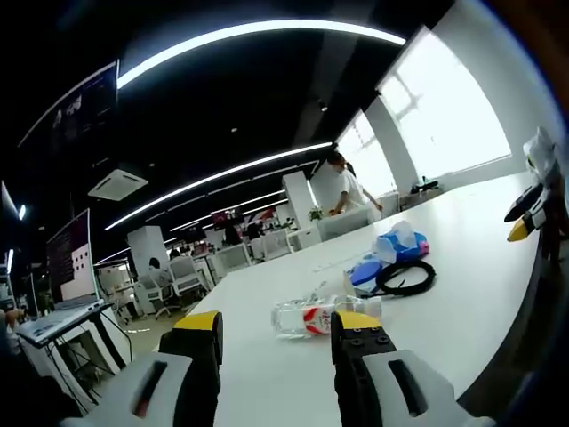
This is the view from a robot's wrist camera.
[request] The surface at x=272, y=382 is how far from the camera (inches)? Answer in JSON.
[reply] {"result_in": 7.2}
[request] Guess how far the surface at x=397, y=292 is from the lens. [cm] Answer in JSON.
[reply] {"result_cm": 28.5}
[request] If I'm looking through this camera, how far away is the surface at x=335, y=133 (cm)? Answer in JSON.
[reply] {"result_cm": 384.9}
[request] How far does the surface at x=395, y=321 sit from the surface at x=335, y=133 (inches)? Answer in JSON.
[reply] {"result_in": 172.4}
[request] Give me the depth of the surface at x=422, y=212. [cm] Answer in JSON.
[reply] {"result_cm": 93.2}
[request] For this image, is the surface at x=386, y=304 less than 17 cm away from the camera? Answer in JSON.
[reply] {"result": false}
